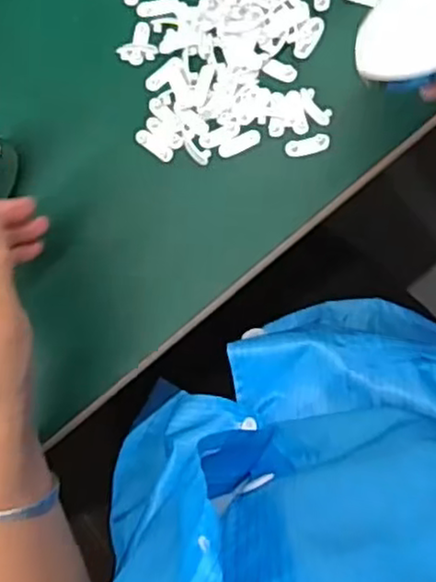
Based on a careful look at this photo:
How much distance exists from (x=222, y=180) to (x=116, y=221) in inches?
3.10

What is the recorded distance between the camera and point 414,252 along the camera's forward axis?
4.009 ft

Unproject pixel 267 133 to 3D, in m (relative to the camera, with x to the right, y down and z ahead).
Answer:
(0.032, -0.102, 0.448)

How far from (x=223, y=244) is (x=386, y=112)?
5.25 inches

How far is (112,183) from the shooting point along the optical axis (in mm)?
473

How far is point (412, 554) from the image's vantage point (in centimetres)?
29.0

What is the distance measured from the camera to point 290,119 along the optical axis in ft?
1.458

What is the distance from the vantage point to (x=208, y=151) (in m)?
0.456

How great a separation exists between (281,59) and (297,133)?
0.159 feet

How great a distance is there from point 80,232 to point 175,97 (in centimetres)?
11.2

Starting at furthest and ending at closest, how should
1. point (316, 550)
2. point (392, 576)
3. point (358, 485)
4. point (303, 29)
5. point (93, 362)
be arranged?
point (93, 362) → point (303, 29) → point (358, 485) → point (316, 550) → point (392, 576)

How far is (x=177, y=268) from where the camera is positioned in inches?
18.47

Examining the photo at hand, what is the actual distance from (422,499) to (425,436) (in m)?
0.060

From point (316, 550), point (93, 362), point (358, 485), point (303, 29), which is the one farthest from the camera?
point (93, 362)

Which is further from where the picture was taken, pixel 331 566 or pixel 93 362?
pixel 93 362

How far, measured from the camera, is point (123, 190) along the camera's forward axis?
472 mm

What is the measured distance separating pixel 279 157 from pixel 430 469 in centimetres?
21.5

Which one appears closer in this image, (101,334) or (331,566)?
(331,566)

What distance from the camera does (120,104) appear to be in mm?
467

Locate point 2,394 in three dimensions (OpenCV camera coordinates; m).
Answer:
(-0.118, 0.057, 0.389)

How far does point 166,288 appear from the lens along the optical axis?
0.470 meters

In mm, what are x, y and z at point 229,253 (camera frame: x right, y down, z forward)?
(8, -25, 456)

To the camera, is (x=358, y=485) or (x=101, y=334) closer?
(x=358, y=485)
